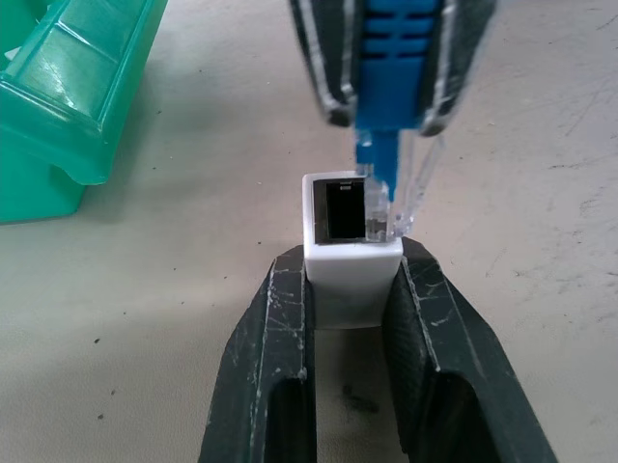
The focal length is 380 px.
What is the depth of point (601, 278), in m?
0.097
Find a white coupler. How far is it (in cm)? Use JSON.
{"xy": [351, 253], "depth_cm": 7.3}
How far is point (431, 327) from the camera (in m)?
0.063
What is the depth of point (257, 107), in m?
0.151
